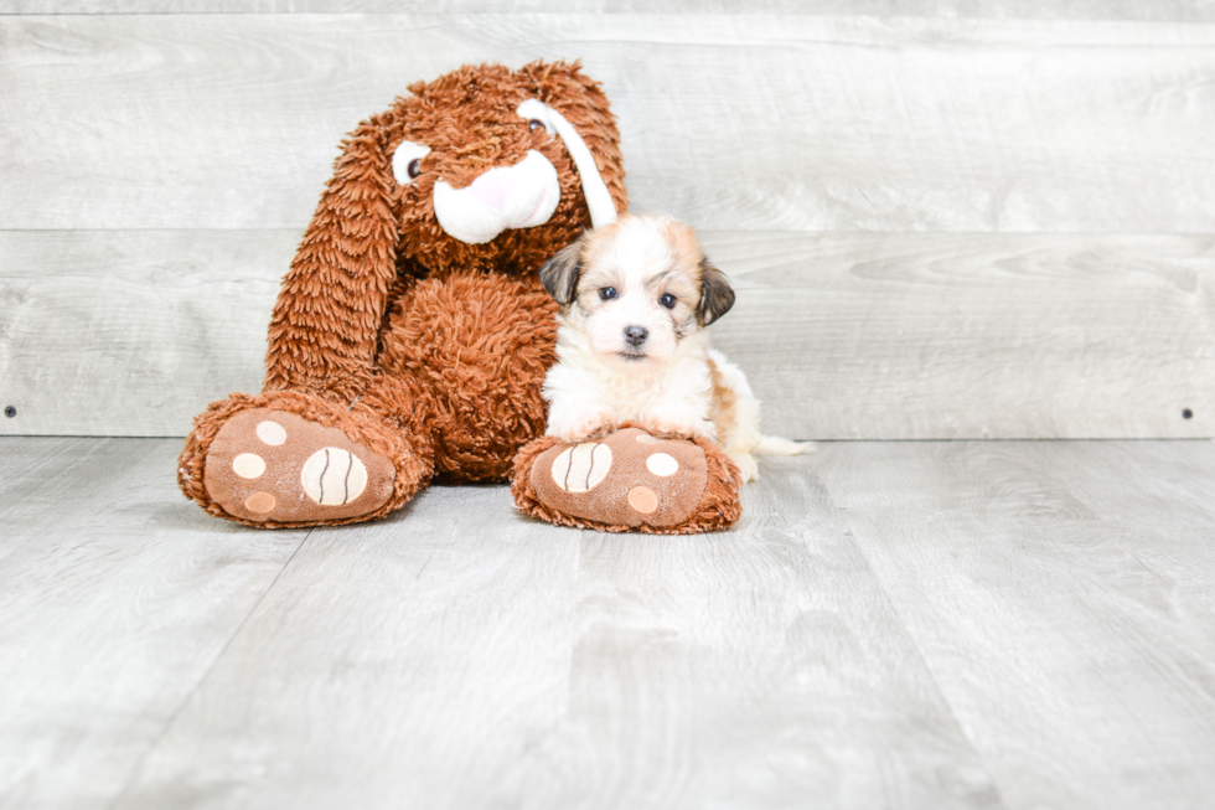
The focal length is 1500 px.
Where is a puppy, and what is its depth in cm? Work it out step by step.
Position in the image: (649, 341)
Endpoints: (579, 240), (745, 480)
Apparent size = sqrt((745 - 579)^2 + (480 - 240)^2) = 292 px
Actual size ≈ 22.6 cm
Depth = focal length * actual size / apparent size = 1500 * 22.6 / 292 = 116.1 cm
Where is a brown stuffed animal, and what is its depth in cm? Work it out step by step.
Position in the image: (437, 320)
Endpoints: (332, 524), (570, 67)
Apparent size = sqrt((570 - 332)^2 + (524 - 67)^2) = 515 px
Actual size ≈ 41.5 cm
Depth = focal length * actual size / apparent size = 1500 * 41.5 / 515 = 120.9 cm
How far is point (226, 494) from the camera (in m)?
1.088
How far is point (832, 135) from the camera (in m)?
1.386
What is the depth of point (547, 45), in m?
1.359
